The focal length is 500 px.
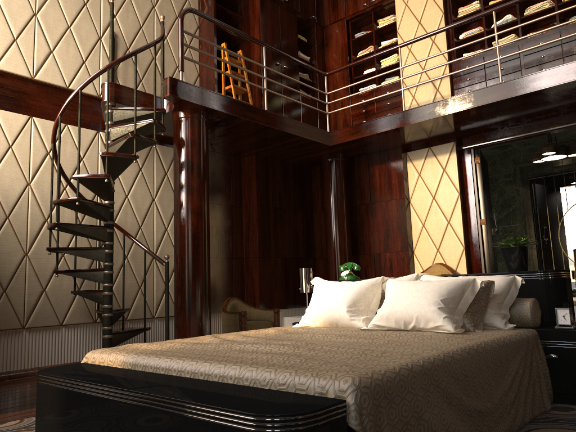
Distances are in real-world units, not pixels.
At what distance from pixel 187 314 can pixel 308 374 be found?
2878 millimetres

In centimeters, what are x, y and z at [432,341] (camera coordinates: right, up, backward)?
(59, -51, -203)

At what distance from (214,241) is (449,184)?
2.67m

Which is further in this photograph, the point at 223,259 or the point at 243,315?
the point at 223,259

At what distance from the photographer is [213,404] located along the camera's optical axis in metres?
1.28

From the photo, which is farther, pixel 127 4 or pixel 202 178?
pixel 127 4

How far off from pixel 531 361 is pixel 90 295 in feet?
10.6

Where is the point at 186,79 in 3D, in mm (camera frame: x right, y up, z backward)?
(-1133, 1529, -5567)

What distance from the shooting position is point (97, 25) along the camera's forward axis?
190 inches

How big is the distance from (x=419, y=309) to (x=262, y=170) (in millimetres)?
3821

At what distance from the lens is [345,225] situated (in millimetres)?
5901

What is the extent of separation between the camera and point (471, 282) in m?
2.45

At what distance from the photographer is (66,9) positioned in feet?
15.1

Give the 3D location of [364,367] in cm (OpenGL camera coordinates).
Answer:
(22, -44, -144)

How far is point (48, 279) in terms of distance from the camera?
4.18m

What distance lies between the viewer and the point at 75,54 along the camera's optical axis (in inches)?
181

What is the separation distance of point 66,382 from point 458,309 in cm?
174

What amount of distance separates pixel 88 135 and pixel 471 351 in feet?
12.9

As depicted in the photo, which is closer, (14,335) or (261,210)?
(14,335)

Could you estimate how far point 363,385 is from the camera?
4.26ft

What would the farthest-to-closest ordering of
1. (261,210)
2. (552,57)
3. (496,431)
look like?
(261,210)
(552,57)
(496,431)

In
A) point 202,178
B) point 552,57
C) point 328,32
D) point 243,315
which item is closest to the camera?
point 202,178

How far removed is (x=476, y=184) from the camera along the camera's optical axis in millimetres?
5440
